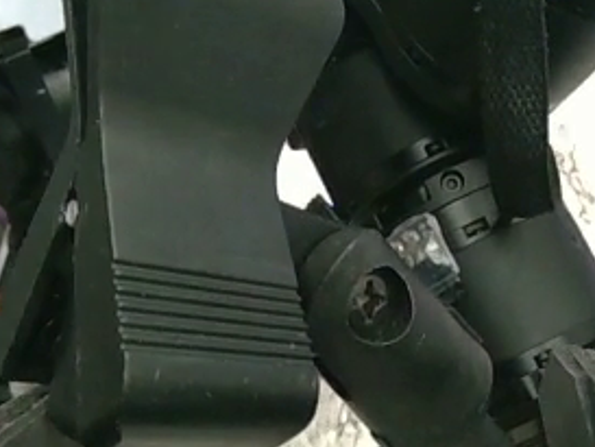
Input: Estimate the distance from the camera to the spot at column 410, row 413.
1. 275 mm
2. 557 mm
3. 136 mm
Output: 3
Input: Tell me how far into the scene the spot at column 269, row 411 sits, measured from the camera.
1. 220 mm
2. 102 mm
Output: 2
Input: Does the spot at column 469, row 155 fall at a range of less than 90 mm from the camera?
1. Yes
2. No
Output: 2
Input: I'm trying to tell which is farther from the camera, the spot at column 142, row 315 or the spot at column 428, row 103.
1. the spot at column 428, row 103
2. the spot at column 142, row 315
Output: 1
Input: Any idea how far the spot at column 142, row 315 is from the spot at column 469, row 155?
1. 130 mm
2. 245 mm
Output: 1
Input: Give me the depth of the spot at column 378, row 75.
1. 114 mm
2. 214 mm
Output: 2
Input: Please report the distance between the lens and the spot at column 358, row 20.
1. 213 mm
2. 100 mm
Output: 1
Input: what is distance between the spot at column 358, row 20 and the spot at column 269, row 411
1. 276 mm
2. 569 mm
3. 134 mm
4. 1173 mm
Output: 3
